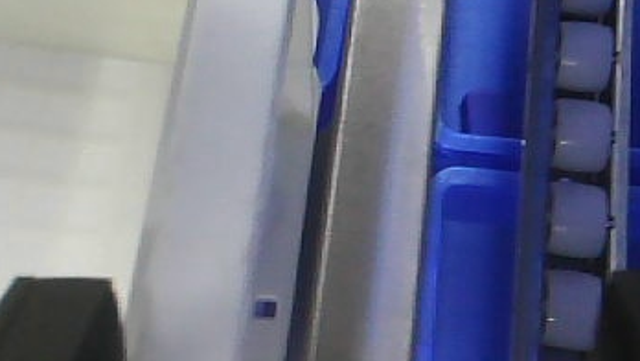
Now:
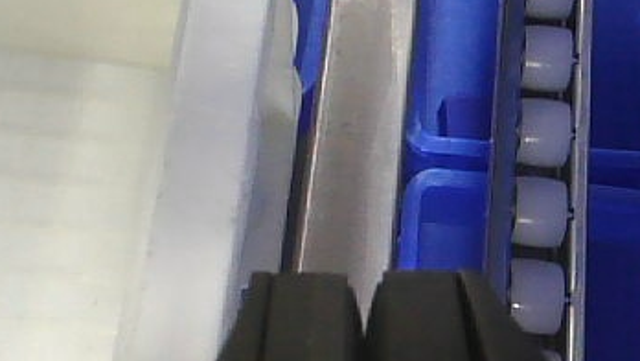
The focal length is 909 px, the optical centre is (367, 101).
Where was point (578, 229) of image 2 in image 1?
[618, 238]
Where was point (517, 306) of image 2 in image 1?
[552, 320]
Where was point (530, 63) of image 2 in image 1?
[566, 61]
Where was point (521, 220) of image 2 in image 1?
[557, 228]
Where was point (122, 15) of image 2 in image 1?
[132, 9]
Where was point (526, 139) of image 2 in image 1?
[562, 141]
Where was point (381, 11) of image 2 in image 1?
[408, 6]
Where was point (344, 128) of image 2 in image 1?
[368, 130]
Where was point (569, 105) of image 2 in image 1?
[607, 107]
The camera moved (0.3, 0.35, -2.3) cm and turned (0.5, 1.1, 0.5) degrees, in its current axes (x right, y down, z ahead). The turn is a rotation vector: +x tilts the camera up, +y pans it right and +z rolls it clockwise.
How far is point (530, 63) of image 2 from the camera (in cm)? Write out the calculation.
In image 1: (566, 61)
Lens distortion: small
Without the rotation = (566, 61) rotated by (-0.5, -1.1, -0.5) degrees = (547, 67)
Shift in x = 547 - 530 = 17 px
Pixels from centre = 547 - 367 = 180 px
Depth = (focal length * move right - pixels from centre * move ahead) / shift = (909 * 0.3 - 180 * (-2.3)) / 17 = (272.7 - (-414)) / 17 = 686.7 / 17 = 40.4 cm
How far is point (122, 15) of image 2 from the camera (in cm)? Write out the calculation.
In image 1: (132, 9)
Lens distortion: small
Without the rotation = (132, 9) rotated by (-0.5, -1.1, -0.5) degrees = (113, 19)
Shift in x = 113 - 122 = -9 px, too small to triangulate
Depth by eye ~ 34.6 cm
